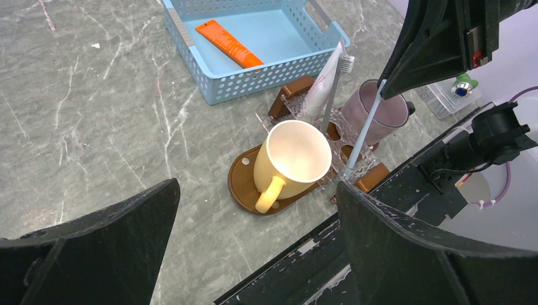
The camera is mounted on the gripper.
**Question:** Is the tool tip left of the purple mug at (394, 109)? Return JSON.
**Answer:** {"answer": true}

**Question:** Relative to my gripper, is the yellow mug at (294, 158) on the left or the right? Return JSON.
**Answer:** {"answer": "right"}

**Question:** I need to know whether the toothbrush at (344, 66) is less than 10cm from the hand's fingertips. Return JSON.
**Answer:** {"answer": false}

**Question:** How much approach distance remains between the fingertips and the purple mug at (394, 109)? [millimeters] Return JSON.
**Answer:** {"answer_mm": 262}

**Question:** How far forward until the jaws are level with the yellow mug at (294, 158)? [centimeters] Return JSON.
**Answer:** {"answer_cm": 15.8}

